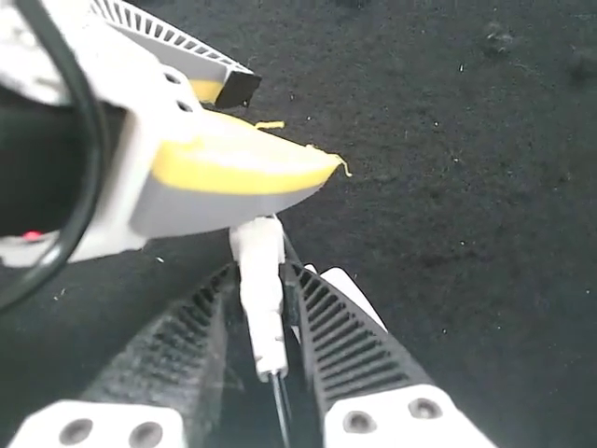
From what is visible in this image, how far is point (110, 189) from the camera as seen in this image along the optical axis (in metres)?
0.086

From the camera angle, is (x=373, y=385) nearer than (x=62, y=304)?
Yes

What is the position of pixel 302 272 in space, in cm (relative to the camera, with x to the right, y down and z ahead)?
(0.3, 1.5, 11.8)

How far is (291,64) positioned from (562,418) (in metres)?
0.208

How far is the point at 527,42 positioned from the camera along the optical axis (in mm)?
253

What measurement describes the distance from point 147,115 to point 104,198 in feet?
0.067

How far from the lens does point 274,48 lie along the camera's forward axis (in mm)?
238

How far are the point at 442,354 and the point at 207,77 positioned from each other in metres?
0.142

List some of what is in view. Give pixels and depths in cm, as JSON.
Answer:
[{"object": "slim white plug", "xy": [258, 245], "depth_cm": 12.1}]

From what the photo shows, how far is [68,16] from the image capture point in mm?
74

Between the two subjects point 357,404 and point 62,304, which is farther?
point 62,304

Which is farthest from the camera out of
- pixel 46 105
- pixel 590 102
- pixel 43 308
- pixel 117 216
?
pixel 590 102

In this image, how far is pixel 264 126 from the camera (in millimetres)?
217

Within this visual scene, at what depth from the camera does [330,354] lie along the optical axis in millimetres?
91

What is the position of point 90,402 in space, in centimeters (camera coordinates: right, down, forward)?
(-3.7, 3.3, 7.7)

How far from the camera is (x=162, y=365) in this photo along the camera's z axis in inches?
3.42

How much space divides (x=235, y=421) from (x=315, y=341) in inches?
3.50

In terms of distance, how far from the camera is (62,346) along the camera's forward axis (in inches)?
6.72
